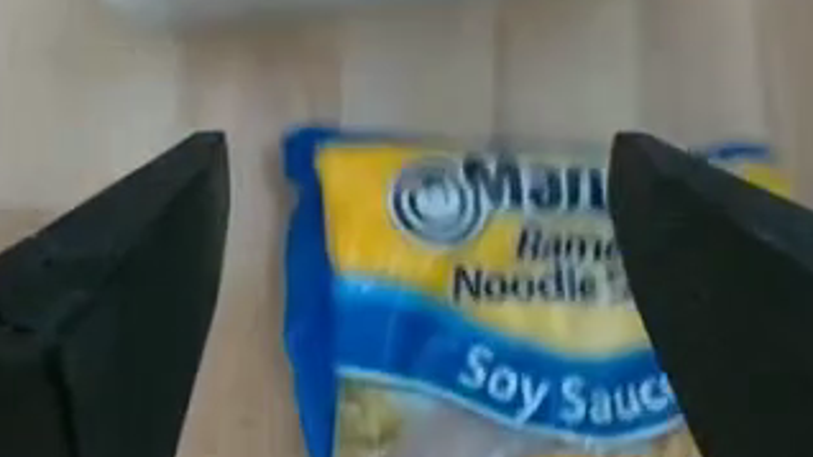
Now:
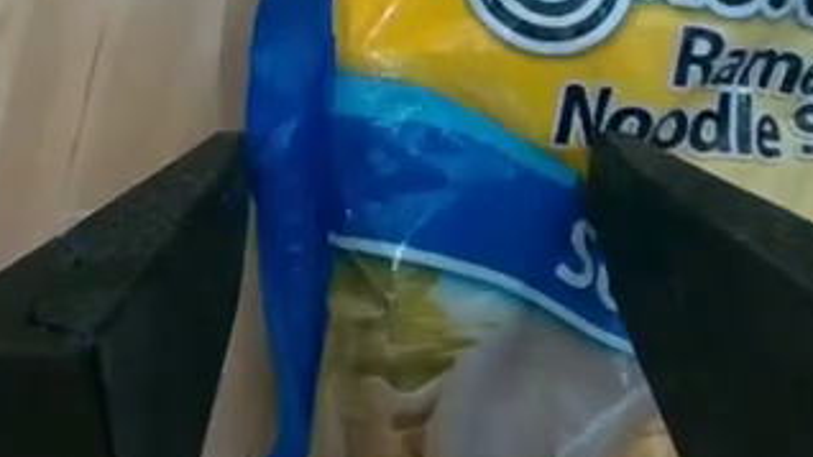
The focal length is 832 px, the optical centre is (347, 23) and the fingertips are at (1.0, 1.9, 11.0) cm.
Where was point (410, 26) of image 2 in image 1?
[366, 244]
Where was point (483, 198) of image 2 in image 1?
[413, 338]
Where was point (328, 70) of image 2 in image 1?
[326, 272]
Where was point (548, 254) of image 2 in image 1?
[453, 368]
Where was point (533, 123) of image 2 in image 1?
[438, 291]
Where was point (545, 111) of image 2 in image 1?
[445, 283]
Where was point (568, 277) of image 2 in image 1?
[468, 382]
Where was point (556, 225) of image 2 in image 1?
[458, 350]
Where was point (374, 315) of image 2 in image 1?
[357, 411]
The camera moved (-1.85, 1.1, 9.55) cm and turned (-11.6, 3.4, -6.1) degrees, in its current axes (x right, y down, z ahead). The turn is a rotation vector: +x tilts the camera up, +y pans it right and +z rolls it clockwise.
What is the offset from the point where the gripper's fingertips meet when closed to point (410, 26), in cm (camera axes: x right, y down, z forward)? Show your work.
Match in image 1: (366, 244)
Lens distortion: small
Corrected for the turn = (366, 244) rotated by (11.6, -3.4, 6.1) degrees = (303, 69)
Shift in x = 303 - 410 = -107 px
Pixels from centre = 303 - 347 = -44 px
Depth = (focal length * move right - pixels from centre * move ahead) / shift = (832 * (-1.85) - (-44) * 9.55) / (-107) = (-1539.2 - (-420.2)) / (-107) = -1119 / (-107) = 10.5 cm
Right of the camera = (x - centre x) * depth / focal length = (410 - 347) * 10.5 / 832 = 0.8 cm
Down from the camera = (y - centre y) * depth / focal length = (26 - 23) * 10.5 / 832 = 0.0 cm
Offset = (right, down, depth) - fingertips = (0.8, 0.0, 10.5) - (1.0, 1.9, 11.0) = (-0.2, -1.9, -0.5) cm
If I closed now, would that point be between the fingertips? no
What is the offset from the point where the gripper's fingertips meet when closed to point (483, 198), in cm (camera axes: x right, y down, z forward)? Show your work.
Match in image 1: (413, 338)
Lens distortion: small
Corrected for the turn = (413, 338) rotated by (11.6, -3.4, 6.1) degrees = (338, 159)
Shift in x = 338 - 483 = -145 px
Pixels from centre = 338 - 347 = -9 px
Depth = (focal length * move right - pixels from centre * move ahead) / shift = (832 * (-1.85) - (-9) * 9.55) / (-145) = (-1539.2 - (-85.95)) / (-145) = -1453.25 / (-145) = 10.0 cm
Right of the camera = (x - centre x) * depth / focal length = (483 - 347) * 10.0 / 832 = 1.6 cm
Down from the camera = (y - centre y) * depth / focal length = (198 - 23) * 10.0 / 832 = 2.1 cm
Offset = (right, down, depth) - fingertips = (1.6, 2.1, 10.0) - (1.0, 1.9, 11.0) = (0.6, 0.2, -1.0) cm
If I closed now, would that point be between the fingertips? yes
